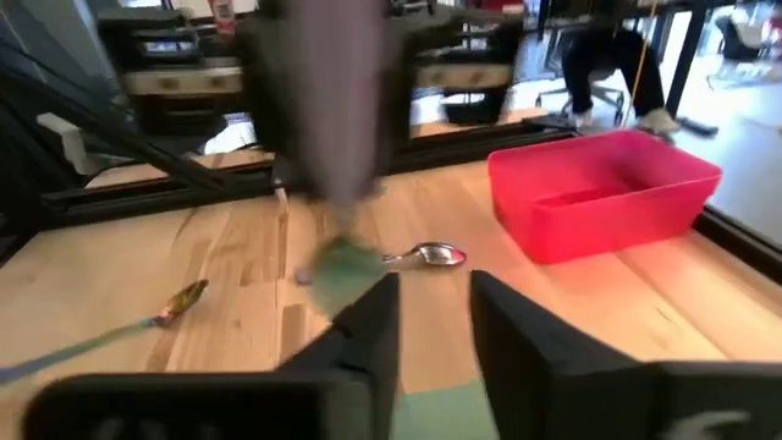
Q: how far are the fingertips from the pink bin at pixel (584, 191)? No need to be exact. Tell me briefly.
I'd put it at 0.43 m.
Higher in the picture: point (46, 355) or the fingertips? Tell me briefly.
In the picture, the fingertips appear higher than point (46, 355).
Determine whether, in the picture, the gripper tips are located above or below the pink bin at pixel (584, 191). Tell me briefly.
The gripper tips appear below the pink bin at pixel (584, 191) in the picture.
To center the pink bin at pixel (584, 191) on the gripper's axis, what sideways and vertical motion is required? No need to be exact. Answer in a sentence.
Move the gripper 0.21 m to the right and 0.08 m down.
